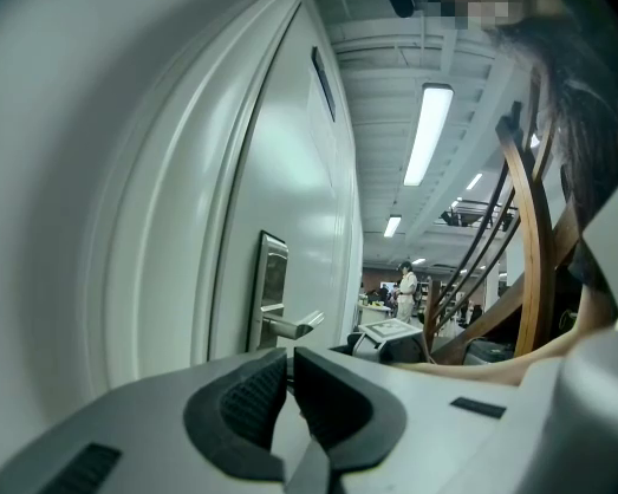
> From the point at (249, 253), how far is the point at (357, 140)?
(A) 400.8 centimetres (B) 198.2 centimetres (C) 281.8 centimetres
(B)
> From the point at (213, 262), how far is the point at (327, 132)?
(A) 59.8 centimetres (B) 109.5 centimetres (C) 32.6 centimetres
(A)
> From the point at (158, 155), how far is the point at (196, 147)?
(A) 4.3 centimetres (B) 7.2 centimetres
(A)
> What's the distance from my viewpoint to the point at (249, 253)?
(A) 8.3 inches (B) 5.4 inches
(A)
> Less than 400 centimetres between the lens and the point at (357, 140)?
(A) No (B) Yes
(B)
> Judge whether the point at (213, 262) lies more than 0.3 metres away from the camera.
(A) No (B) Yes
(A)
